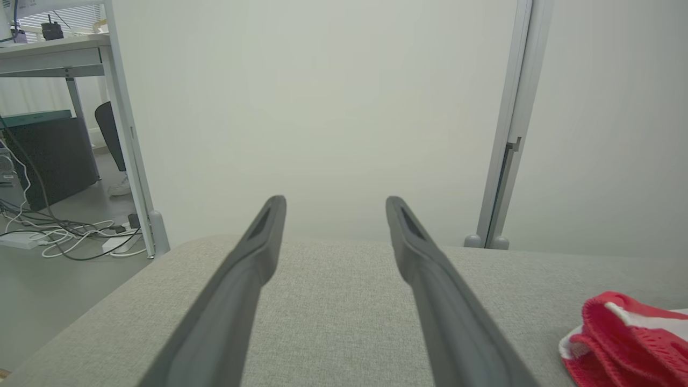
Is distance camera to the point at 292,35 smaller than 0.9 metres?
Options: Yes | No
Yes
Could you estimate how far the point at 625,108 is from the camera?
Options: 0.573 metres | 0.266 metres | 0.123 metres
0.573 metres
From where the camera sits, does the point at 565,26 lie nearer than the point at 199,188?
Options: No | Yes
Yes
Say how far the point at 565,26 is from the point at 199,188.
Options: 0.529 metres | 1.013 metres
1.013 metres
